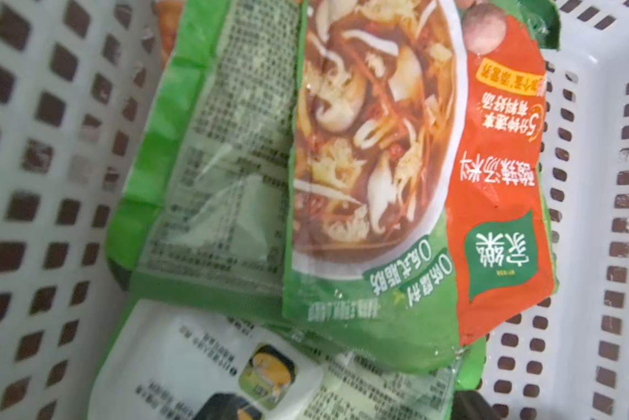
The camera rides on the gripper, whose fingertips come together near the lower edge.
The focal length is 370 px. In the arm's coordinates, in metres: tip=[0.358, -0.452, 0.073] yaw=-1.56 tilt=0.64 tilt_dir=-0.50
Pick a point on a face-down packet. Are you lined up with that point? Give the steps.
Face-down packet: pixel (291, 418)
Spot straight below the gripper: (310, 362)
Error right in the image ~ -0.006 m
Error up in the image ~ -0.016 m
Image right, in the arm's axes = (cos(yaw), sin(yaw)) = (cos(-1.56), sin(-1.56)) = (0.011, -1.000)
Image up, in the arm's axes = (-sin(yaw), cos(yaw)) = (1.000, 0.011)
Move = error right * image right + error up * image up = -0.006 * (0.011, -1.000) + (-0.016) * (1.000, 0.011) = (-0.016, 0.006) m
Goal = tip + move = (0.358, -0.452) + (-0.016, 0.006) = (0.342, -0.446) m
Distance to move = sqrt((-0.016)**2 + 0.006**2) = 0.017 m
Lined up (within 0.02 m)? 0.017 < 0.02, so yes
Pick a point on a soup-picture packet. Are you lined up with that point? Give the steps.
Soup-picture packet: pixel (388, 124)
Spot straight below the gripper: (310, 362)
Error right in the image ~ 0.022 m
Error up in the image ~ 0.075 m
Image right, in the arm's axes = (cos(yaw), sin(yaw)) = (cos(-1.56), sin(-1.56)) = (0.011, -1.000)
Image up, in the arm's axes = (-sin(yaw), cos(yaw)) = (1.000, 0.011)
Move = error right * image right + error up * image up = 0.022 * (0.011, -1.000) + 0.075 * (1.000, 0.011) = (0.075, -0.021) m
Goal = tip + move = (0.358, -0.452) + (0.075, -0.021) = (0.433, -0.473) m
Distance to move = sqrt(0.075**2 + (-0.021)**2) = 0.078 m
Lined up (within 0.02 m)? 0.078 >= 0.02, so no
